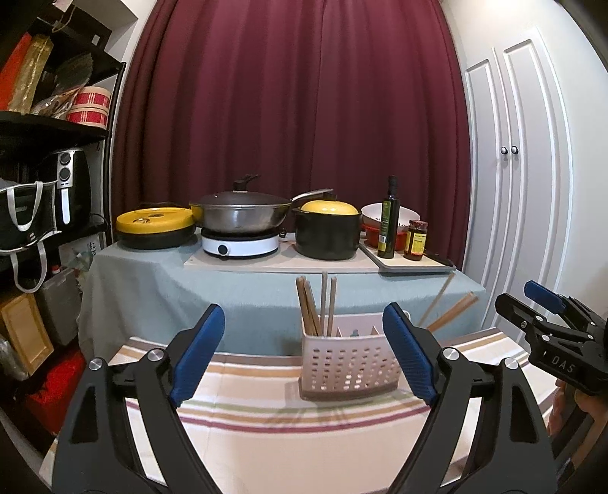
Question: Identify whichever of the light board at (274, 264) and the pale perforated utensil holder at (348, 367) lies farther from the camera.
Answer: the light board

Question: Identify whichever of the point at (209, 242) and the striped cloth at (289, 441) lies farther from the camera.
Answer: the point at (209, 242)

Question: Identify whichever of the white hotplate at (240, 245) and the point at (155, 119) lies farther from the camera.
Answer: the point at (155, 119)

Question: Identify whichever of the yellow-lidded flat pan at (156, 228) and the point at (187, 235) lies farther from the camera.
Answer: the point at (187, 235)

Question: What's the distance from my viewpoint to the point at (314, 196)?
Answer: 84 cm

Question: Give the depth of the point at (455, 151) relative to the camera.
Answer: 84 cm

